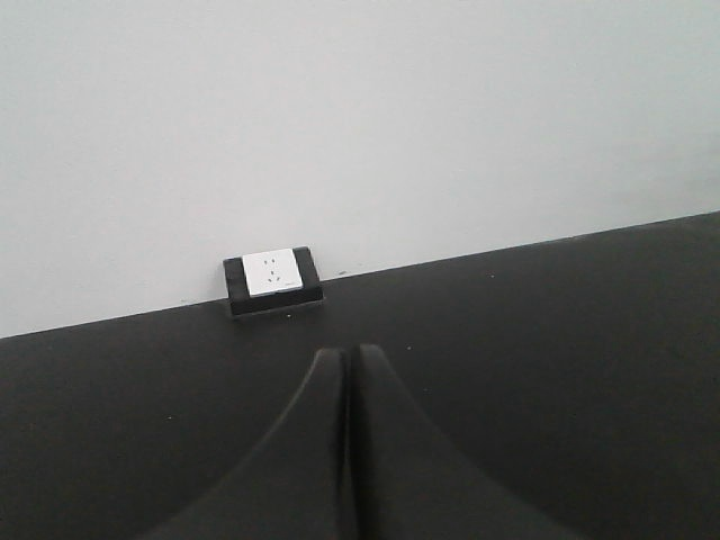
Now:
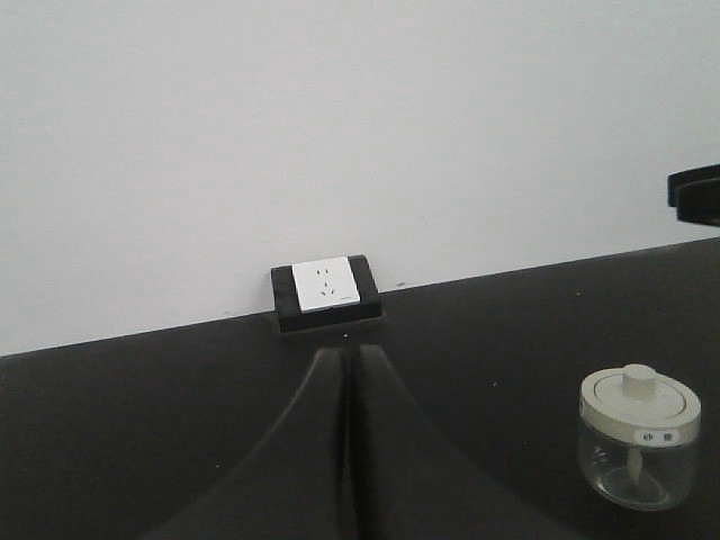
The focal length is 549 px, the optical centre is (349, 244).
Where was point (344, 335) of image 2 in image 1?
[288, 316]
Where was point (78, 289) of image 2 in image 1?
[46, 280]
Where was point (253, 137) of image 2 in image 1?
[205, 143]
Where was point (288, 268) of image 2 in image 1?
[239, 259]
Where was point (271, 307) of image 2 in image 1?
[225, 295]
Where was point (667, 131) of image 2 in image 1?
[570, 136]
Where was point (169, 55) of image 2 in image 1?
[127, 71]
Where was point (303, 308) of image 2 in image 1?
[251, 293]
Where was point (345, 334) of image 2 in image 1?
[289, 315]
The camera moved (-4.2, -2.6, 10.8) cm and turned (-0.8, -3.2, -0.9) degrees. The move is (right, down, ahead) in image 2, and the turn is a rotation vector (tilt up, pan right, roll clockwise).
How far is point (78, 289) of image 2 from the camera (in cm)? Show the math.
Match in image 1: (46, 280)
Lens distortion: small
Corrected for the turn = (46, 280) rotated by (0.8, 3.2, 0.9) degrees = (85, 267)
Parallax in y = 267 - 289 = -22 px
Pixels from centre = 267 - 244 = 23 px
Depth = (focal length · move down - pixels from centre · move ahead) / parallax = (549 · (-2.6) - 23 · 10.8) / (-22) = (-1427.4 - 248.4) / (-22) = -1675.8 / (-22) = 76.2 cm
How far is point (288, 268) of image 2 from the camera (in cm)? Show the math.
Match in image 1: (239, 259)
Lens distortion: small
Corrected for the turn = (239, 259) rotated by (0.8, 3.2, 0.9) degrees = (270, 250)
Parallax in x = 270 - 288 = -18 px
Pixels from centre = 270 - 349 = -79 px
Depth = (focal length · move right - pixels from centre · move ahead) / parallax = (549 · (-4.2) - (-79) · 10.8) / (-18) = (-2305.8 - (-853.2)) / (-18) = -1452.6 / (-18) = 80.7 cm
